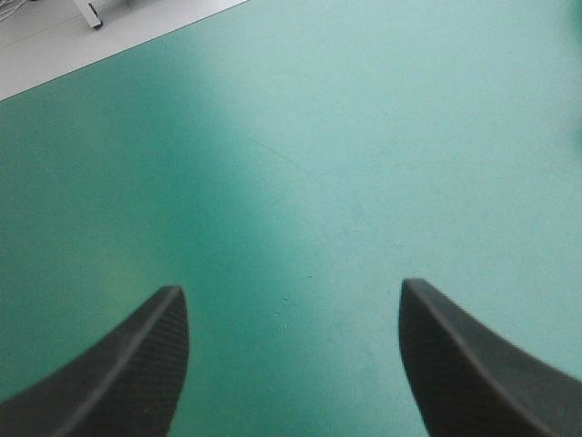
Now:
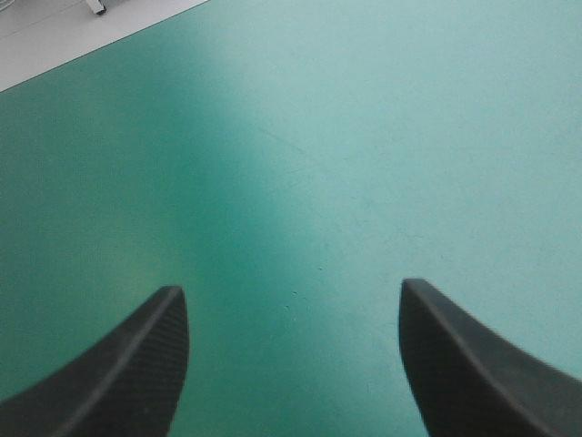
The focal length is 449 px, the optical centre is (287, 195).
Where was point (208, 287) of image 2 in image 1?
[200, 293]
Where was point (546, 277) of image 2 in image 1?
[527, 285]
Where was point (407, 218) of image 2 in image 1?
[395, 228]
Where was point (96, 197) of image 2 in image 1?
[91, 204]
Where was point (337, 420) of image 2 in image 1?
[325, 423]
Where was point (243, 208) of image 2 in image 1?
[236, 216]
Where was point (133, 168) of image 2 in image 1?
[128, 177]
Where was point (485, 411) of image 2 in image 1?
on the gripper
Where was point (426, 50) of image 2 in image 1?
[414, 69]
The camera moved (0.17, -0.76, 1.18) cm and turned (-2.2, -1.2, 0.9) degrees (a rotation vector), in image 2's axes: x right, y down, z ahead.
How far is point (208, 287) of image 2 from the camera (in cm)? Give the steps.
In image 1: (200, 293)
Lens distortion: small
Without the rotation = (200, 293) rotated by (2.2, 1.2, -0.9) degrees = (212, 276)
Shift in y = 276 - 287 = -11 px
Pixels from centre = 276 - 195 = 81 px
Depth = (focal length × move down - pixels from centre × move ahead) / shift = (449 × (-0.76) - 81 × 1.18) / (-11) = (-341.24 - 95.58) / (-11) = -436.82 / (-11) = 39.7 cm
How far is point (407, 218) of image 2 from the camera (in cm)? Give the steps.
In image 1: (395, 228)
Lens distortion: small
Without the rotation = (395, 228) rotated by (2.2, 1.2, -0.9) degrees = (405, 209)
Shift in y = 209 - 218 = -9 px, too small to triangulate
Depth by eye ≈ 39.2 cm
